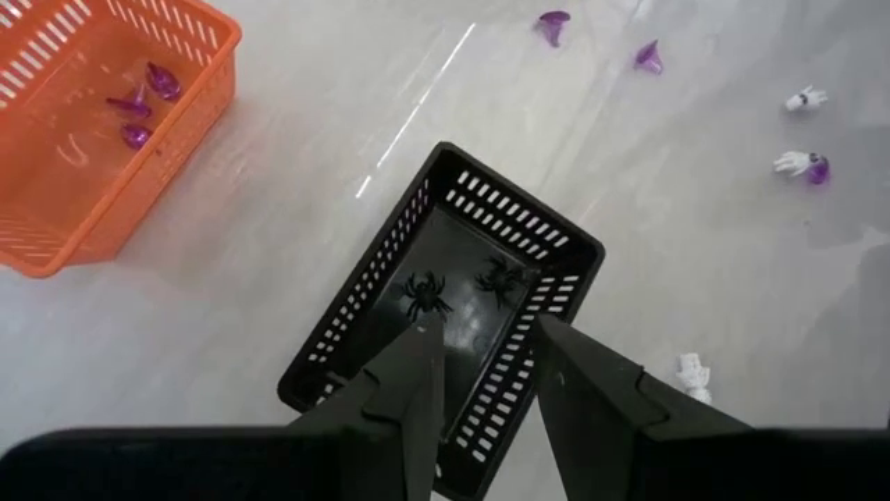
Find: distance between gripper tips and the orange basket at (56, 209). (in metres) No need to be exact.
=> 0.27 metres
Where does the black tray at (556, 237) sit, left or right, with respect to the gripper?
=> Right
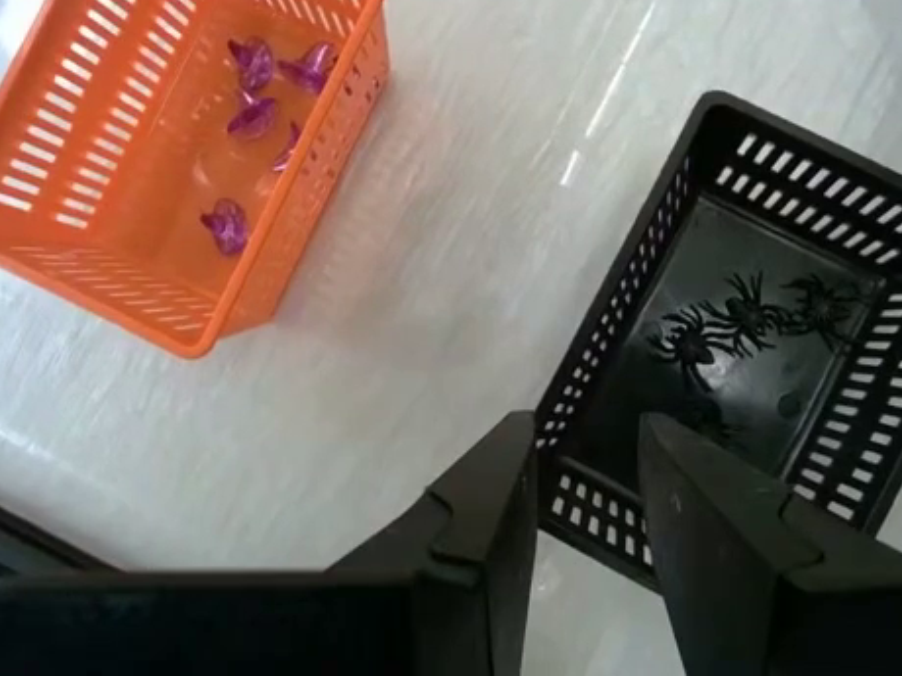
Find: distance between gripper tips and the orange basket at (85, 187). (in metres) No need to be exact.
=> 0.26 metres
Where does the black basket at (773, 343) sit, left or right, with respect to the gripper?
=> Right
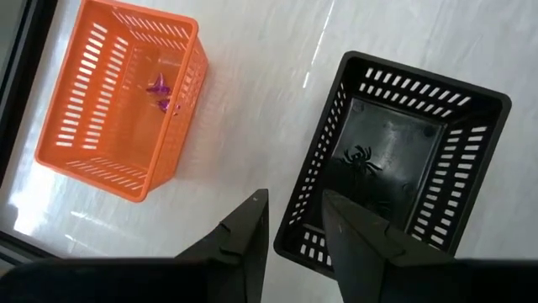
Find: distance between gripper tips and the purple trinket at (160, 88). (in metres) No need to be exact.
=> 0.22 metres
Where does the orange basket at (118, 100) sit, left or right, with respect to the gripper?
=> Left
